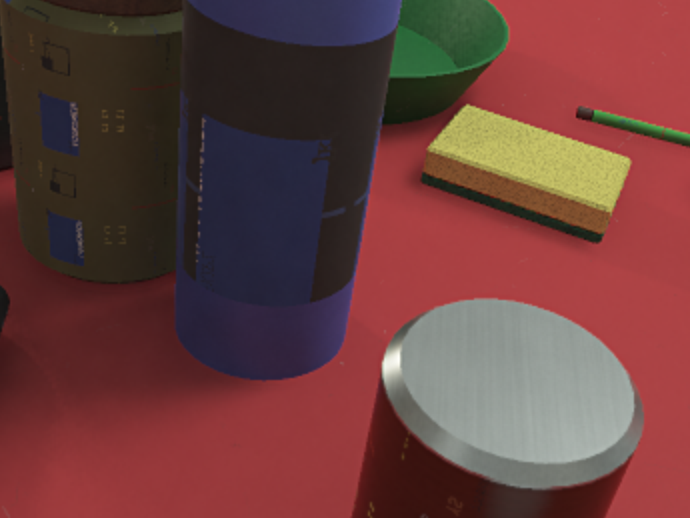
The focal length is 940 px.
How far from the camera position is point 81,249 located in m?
0.420

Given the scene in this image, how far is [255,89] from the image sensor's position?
0.323 meters

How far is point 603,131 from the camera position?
0.646 m

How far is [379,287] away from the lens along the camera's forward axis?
46.2cm

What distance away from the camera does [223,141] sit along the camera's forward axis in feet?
1.112

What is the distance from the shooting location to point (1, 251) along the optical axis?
0.448 meters

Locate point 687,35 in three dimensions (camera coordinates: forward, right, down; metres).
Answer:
(0.840, 0.314, -0.207)

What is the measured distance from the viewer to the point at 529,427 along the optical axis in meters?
0.236

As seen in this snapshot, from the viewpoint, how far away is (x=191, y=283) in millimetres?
386

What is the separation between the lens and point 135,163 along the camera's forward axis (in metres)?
0.398

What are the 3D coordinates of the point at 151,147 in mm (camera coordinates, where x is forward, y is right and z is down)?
(397, -79, -46)

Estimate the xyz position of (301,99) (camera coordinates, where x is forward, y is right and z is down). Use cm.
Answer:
(32.4, -1.5, -5.4)
